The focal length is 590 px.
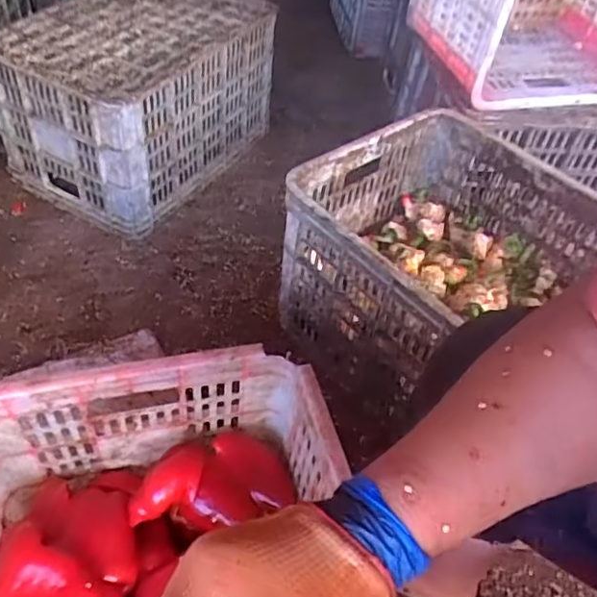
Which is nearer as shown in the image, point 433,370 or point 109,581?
point 433,370

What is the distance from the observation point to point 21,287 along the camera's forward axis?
979mm

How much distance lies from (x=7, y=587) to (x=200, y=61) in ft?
2.724

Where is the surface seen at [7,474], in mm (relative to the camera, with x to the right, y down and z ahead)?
(-318, 192, 629)

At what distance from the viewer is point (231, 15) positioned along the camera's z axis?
3.574 ft

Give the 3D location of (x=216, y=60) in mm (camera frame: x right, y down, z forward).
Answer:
(-146, -427, 1037)

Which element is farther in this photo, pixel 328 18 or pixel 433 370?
pixel 328 18

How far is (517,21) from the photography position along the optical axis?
1173 millimetres

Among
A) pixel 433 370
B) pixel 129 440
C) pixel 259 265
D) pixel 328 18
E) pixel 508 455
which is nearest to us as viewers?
pixel 508 455

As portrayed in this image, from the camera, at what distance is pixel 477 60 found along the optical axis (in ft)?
3.060

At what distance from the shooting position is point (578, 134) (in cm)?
101.7

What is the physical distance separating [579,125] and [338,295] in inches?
21.10

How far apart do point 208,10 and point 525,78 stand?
588 mm

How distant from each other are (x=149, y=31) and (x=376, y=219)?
1.738 feet

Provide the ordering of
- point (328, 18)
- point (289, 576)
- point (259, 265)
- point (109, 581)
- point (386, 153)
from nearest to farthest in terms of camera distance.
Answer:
point (289, 576), point (109, 581), point (386, 153), point (259, 265), point (328, 18)

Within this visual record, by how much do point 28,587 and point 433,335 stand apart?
49.9 cm

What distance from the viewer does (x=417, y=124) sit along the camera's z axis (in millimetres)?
931

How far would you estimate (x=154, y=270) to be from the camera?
1.040m

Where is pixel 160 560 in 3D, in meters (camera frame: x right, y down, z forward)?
(-0.149, 0.282, 0.632)

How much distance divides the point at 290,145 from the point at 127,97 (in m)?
0.508

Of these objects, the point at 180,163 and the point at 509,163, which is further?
the point at 180,163

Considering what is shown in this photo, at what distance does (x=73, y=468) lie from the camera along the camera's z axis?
2.177 feet

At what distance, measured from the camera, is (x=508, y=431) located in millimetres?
312
